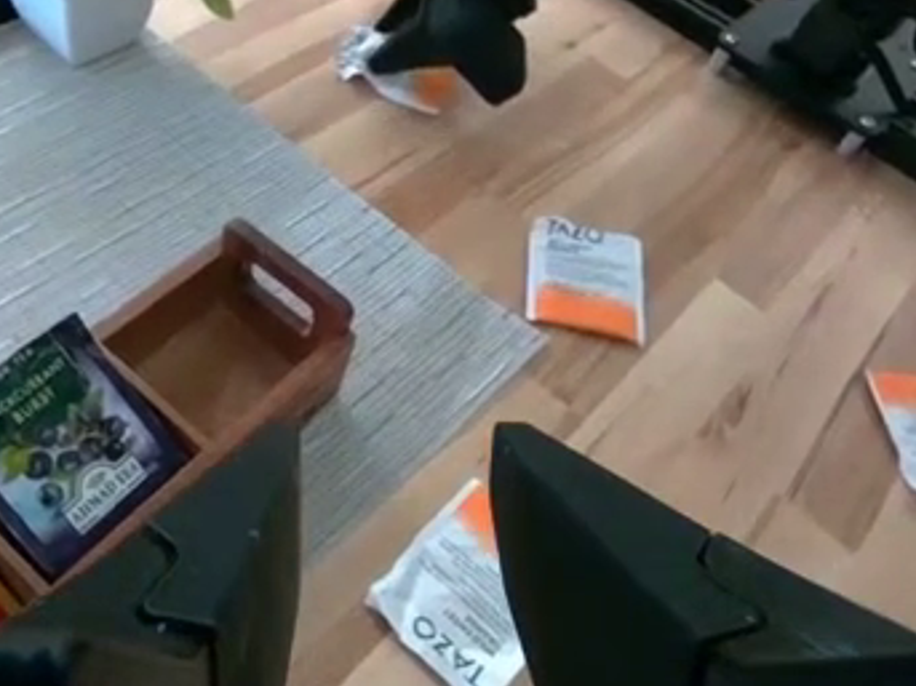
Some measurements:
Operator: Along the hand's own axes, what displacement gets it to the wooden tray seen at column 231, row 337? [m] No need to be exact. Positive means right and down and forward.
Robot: [-0.06, 0.09, 0.28]
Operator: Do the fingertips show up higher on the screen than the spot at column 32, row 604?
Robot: Yes
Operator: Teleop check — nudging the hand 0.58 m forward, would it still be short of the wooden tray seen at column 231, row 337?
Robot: No
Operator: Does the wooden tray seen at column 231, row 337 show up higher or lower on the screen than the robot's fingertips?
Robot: Higher
